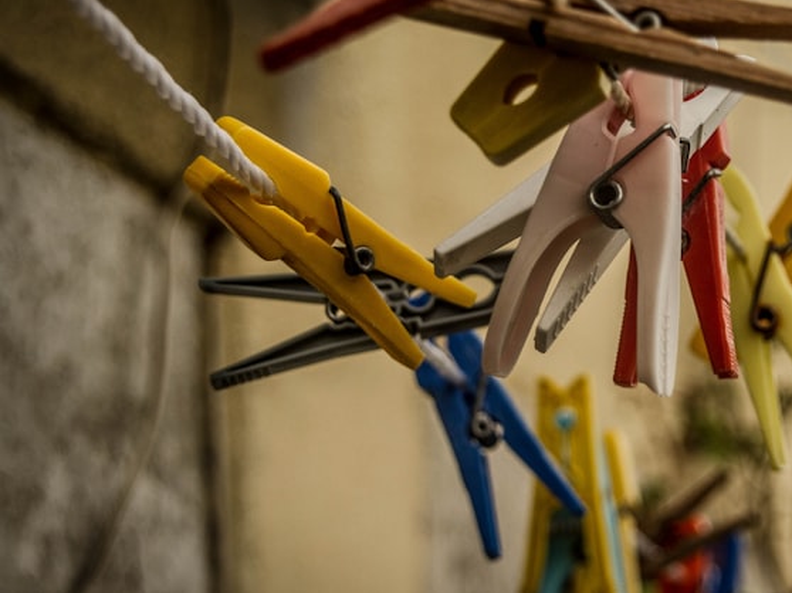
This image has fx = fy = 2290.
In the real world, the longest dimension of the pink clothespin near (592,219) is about 7.2 cm.
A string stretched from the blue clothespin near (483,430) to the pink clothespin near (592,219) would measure 9.6 cm.
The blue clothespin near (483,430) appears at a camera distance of 56.9 cm.
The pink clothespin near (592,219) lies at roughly 49.5 cm from the camera.
